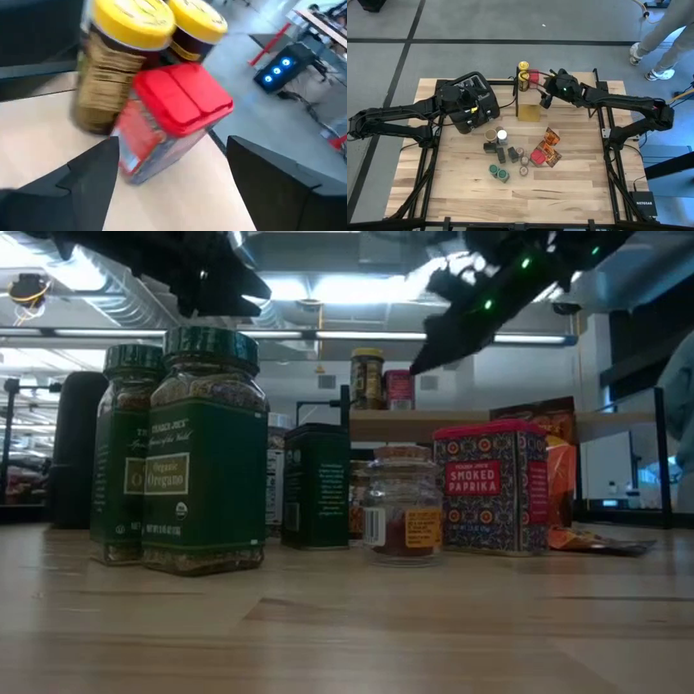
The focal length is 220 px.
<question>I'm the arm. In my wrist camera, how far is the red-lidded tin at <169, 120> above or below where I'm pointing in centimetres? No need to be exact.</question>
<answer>1 centimeter up</answer>
